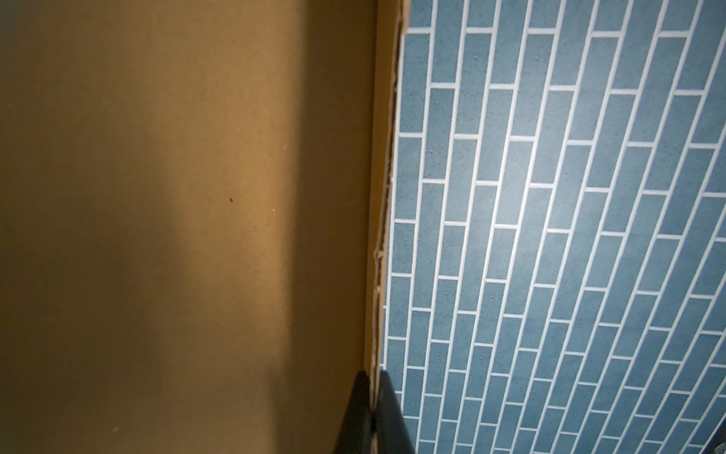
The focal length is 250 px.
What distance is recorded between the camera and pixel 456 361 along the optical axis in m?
0.499

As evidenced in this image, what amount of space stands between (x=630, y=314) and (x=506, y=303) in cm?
20.6

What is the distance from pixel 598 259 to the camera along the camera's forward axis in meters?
0.418

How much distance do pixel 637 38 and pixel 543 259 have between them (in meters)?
0.298

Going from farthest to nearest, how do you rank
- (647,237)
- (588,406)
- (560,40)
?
1. (588,406)
2. (647,237)
3. (560,40)

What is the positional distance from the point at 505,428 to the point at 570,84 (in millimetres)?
601

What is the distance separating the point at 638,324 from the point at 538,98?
405 millimetres

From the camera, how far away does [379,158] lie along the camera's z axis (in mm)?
80

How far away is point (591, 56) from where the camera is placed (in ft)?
1.125

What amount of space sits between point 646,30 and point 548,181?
0.199 m

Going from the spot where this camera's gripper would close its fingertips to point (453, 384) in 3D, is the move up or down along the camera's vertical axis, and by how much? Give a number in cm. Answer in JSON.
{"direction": "down", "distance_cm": 22.5}

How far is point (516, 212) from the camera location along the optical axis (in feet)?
1.339

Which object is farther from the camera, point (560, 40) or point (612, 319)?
point (612, 319)

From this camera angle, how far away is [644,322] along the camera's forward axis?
1.445 ft

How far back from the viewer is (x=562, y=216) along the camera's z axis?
15.89 inches

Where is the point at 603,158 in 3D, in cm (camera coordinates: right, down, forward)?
(34.4, -11.0, 37.6)

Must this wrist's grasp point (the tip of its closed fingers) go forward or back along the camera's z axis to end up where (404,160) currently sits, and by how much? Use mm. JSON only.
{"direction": "forward", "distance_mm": 308}

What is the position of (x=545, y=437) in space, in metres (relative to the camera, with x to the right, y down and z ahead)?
(0.369, 0.392, 0.535)

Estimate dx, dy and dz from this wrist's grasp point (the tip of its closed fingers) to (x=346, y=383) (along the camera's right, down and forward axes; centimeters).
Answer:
(-1.0, 1.7, 3.2)

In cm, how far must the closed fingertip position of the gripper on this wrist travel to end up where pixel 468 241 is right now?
37.7

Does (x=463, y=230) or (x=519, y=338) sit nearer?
(x=463, y=230)

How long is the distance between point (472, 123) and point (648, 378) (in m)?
0.549

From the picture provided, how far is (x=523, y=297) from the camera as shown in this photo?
17.64 inches

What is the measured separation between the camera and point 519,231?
1.366ft

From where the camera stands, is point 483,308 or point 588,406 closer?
point 483,308

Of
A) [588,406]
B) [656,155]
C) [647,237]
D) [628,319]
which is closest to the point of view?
[656,155]

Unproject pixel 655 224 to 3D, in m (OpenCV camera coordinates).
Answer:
(0.442, -0.020, 0.394)
